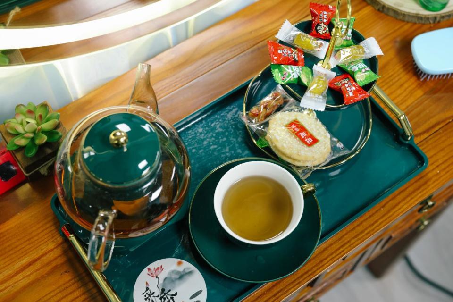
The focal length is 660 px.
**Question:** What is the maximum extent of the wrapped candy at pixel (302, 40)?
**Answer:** The longest measurement of the wrapped candy at pixel (302, 40) is around 6.0 cm.

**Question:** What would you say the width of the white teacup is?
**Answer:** A grasp on the white teacup requires a jaw opening of about 9.3 cm.

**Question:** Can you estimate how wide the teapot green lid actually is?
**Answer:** Measured across, the teapot green lid comes to 7.3 cm.

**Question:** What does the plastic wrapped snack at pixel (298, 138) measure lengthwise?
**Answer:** The length of the plastic wrapped snack at pixel (298, 138) is about 12.6 cm.

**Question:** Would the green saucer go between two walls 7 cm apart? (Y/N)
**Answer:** N

